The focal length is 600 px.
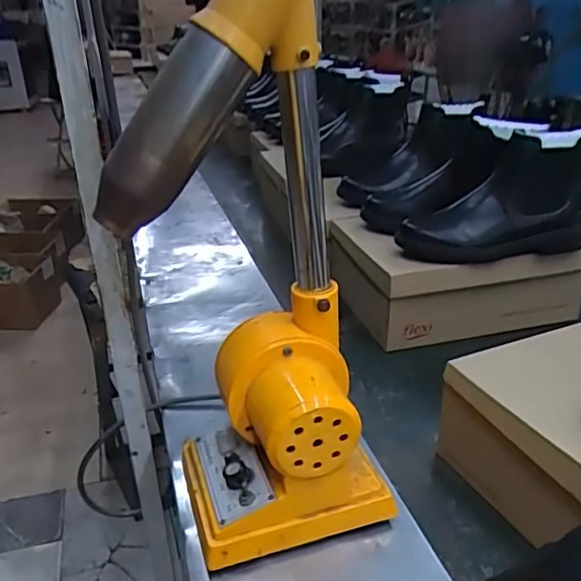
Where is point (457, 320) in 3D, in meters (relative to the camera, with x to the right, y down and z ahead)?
(0.258, 0.047, 0.939)

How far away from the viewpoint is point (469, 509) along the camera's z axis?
0.64 metres

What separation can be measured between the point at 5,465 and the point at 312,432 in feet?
5.81

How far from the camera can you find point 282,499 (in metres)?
0.55

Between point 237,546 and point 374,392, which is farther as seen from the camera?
point 374,392

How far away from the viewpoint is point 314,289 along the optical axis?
1.878 ft

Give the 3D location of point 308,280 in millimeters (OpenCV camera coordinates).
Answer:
(16, -9, 573)

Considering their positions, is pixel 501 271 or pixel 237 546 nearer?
pixel 237 546

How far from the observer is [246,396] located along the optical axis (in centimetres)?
56.6

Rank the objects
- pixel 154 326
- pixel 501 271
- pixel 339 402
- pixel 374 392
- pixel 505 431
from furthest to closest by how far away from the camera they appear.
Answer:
pixel 154 326 → pixel 501 271 → pixel 374 392 → pixel 505 431 → pixel 339 402

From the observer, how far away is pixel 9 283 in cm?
264.0

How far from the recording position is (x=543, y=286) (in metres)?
0.94

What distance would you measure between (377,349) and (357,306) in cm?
9.7

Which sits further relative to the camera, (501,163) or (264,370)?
(501,163)

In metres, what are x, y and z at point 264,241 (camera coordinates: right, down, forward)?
(-0.062, -0.114, 1.411)

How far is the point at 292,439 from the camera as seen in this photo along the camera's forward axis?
51.0cm

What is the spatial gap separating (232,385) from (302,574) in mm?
198

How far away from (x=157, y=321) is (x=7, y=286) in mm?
1931

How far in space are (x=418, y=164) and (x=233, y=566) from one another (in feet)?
2.70

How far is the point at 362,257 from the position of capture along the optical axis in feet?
3.26

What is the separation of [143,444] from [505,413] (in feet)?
1.47

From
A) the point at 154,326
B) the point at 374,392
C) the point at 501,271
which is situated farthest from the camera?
the point at 154,326

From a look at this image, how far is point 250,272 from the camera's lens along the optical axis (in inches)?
47.16
